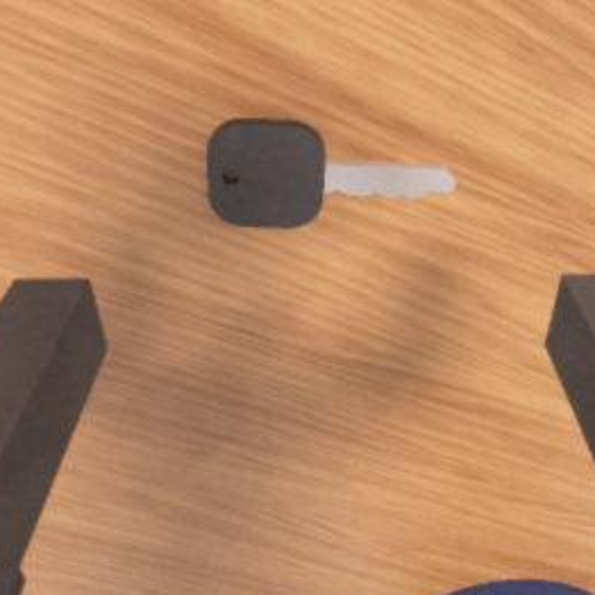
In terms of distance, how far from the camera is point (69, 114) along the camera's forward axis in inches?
5.59

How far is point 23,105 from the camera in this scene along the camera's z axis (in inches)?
5.54

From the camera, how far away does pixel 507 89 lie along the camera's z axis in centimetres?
13.7

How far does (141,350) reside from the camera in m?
0.190

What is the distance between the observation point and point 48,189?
0.508 feet

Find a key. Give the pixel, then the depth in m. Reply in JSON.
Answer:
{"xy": [298, 173], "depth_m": 0.147}

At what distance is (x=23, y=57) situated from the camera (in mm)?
134

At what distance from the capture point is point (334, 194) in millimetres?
155

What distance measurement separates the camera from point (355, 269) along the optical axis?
169 millimetres
